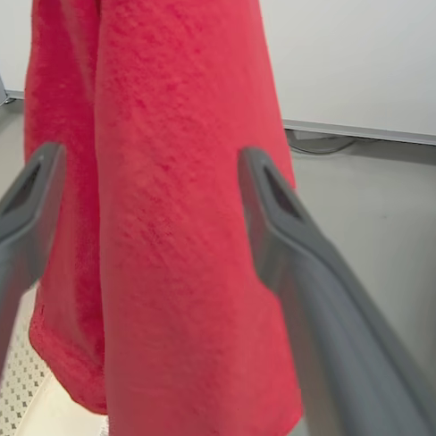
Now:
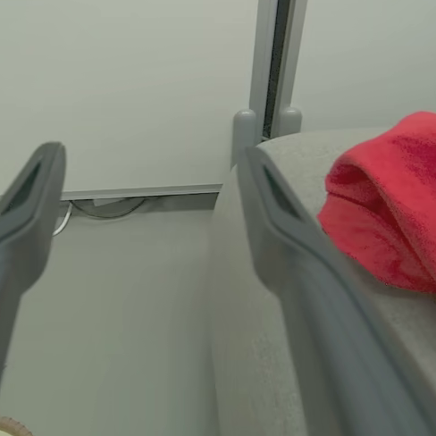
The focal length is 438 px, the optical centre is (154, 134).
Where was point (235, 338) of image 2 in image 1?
out of view
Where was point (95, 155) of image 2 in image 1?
[315, 84]
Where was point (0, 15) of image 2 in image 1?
out of view
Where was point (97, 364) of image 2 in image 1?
hidden
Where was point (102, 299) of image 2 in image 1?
hidden
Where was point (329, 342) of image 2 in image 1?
on the gripper
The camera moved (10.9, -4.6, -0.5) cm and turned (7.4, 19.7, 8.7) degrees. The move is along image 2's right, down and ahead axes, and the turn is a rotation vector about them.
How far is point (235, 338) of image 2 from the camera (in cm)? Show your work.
Same point in image 1: out of view, so can't triangulate
Depth ≈ 36.7 cm
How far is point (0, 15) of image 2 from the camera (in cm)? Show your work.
Same point in image 1: out of view, so can't triangulate
Depth ≈ 66.6 cm
